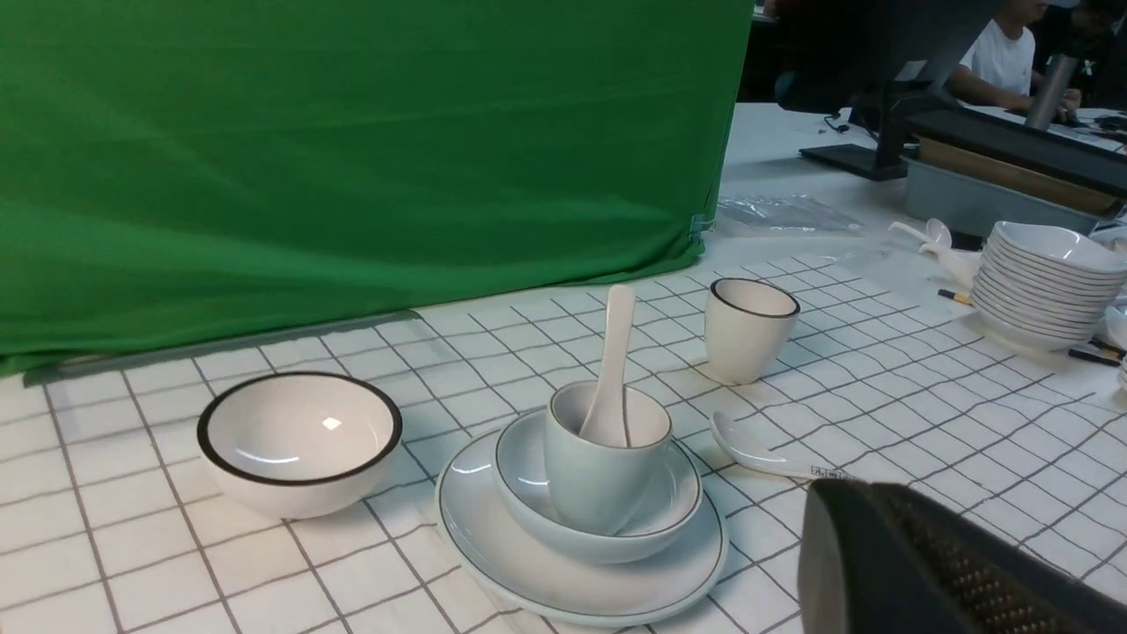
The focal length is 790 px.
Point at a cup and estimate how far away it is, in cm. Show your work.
Pixel: (600, 474)
Endpoints: (543, 448), (658, 469)
Span in the image = √((658 − 543)² + (469 − 448)²) = 117 px
Physical span ≈ 6.6 cm
Depth = focal length × physical span ÷ span in the image = 790 × 6.6 ÷ 117 = 44.6 cm
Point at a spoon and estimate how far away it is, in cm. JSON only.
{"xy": [737, 441], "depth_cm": 59.4}
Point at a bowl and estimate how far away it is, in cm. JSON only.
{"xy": [299, 430], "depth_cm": 49.8}
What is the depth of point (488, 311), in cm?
74.4
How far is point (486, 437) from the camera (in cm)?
54.0
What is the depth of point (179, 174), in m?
0.56
